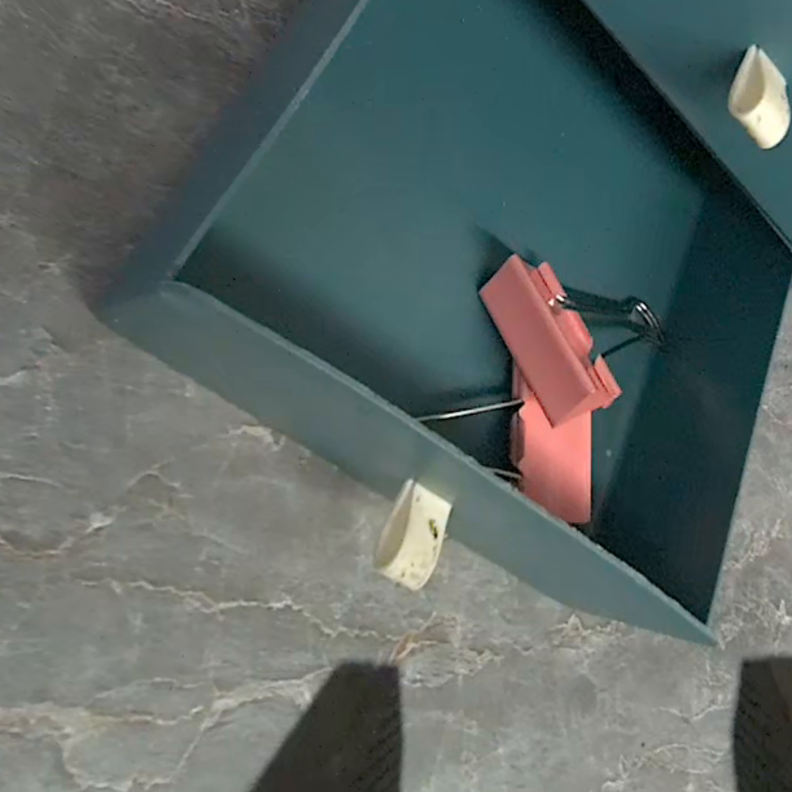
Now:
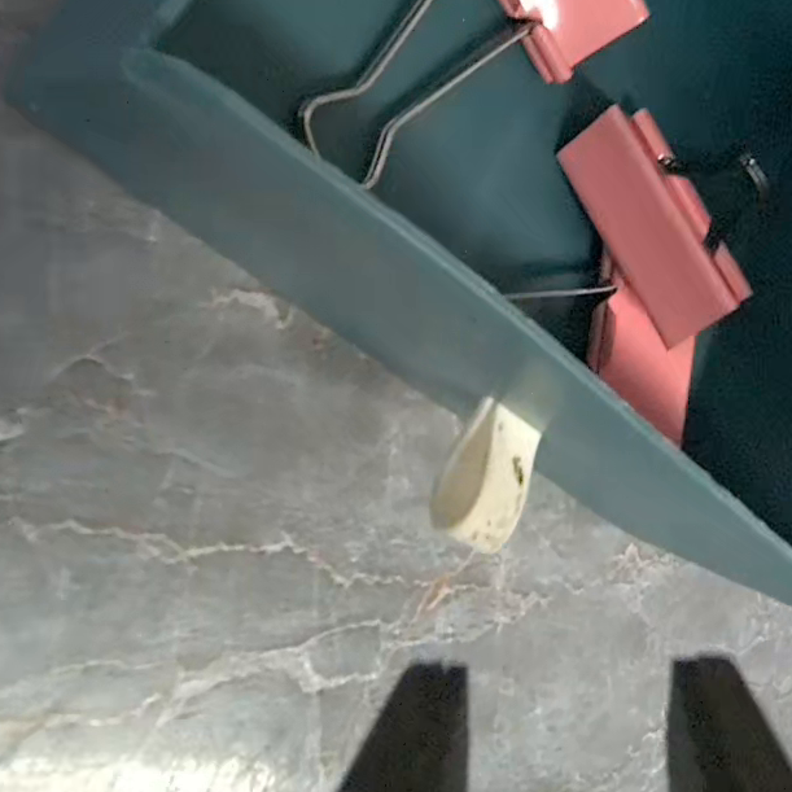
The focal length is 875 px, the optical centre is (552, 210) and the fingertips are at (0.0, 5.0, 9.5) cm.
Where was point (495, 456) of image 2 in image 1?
[415, 518]
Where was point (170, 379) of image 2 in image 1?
[202, 486]
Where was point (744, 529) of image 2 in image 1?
[622, 578]
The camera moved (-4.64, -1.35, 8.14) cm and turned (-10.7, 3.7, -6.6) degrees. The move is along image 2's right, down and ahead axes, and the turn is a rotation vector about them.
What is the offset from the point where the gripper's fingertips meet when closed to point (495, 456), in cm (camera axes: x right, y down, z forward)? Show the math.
In image 1: (415, 518)
Lens distortion: small
Corrected for the turn = (415, 518) rotated by (10.7, -3.7, 6.6) degrees = (339, 327)
Disparity in x = 339 - 495 = -156 px
Pixels from centre = 339 - 552 = -213 px
Depth = (focal length · move right - pixels from centre · move ahead) / disparity = (875 · (-4.64) - (-213) · 8.14) / (-156) = (-4060 - (-1733.82)) / (-156) = -2326.18 / (-156) = 14.9 cm
Right of the camera ≈ -1.0 cm
Down from the camera ≈ 3.9 cm
Offset = (right, down, depth) - fingertips = (-1.0, 3.9, 14.9) - (0.0, 5.0, 9.5) = (-1.0, -1.1, 5.4) cm
Is that point where the fingertips would close? no
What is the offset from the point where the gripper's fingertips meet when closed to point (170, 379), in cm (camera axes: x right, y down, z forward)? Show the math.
In image 1: (202, 486)
Lens distortion: small, but non-square pixels can throw off triangulation
Depth by eye ≈ 14.7 cm
Right of the camera = (x - centre x) · depth / focal length = (170 - 552) · 14.7 / 875 = -6.4 cm
Down from the camera = (y - centre y) · depth / focal length = (379 - 210) · 14.7 / 875 = 2.8 cm
Offset = (right, down, depth) - fingertips = (-6.4, 2.8, 14.7) - (0.0, 5.0, 9.5) = (-6.4, -2.2, 5.2) cm
Is that point where the fingertips would close? no
